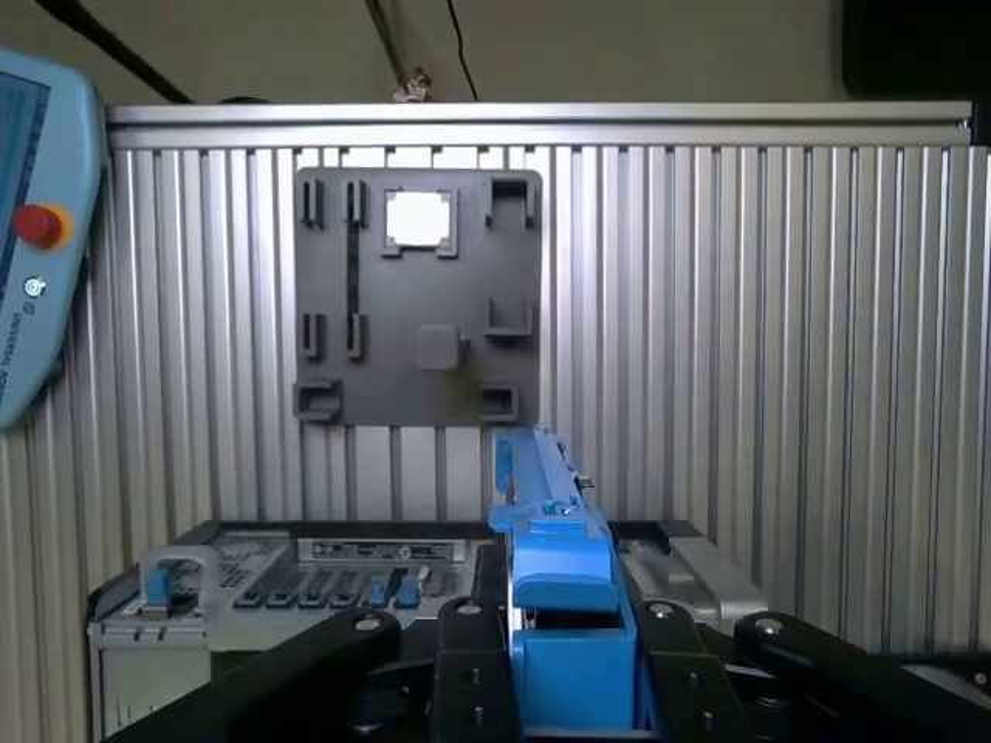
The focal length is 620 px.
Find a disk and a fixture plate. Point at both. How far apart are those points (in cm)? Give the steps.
Disk: at (545, 528), depth ≈ 13.1 cm
Fixture plate: at (420, 263), depth ≈ 51.6 cm
Difference across the image ≈ 14.9 cm
Depth difference = 51.6 - 13.1 = 38.5 cm
Straight-line distance = √(difference across the image² + depth difference²) = √(14.9² + 38.5²) = 41.3 cm
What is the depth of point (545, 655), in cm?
10.9
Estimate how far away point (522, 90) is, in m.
1.32
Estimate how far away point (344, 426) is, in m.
0.53
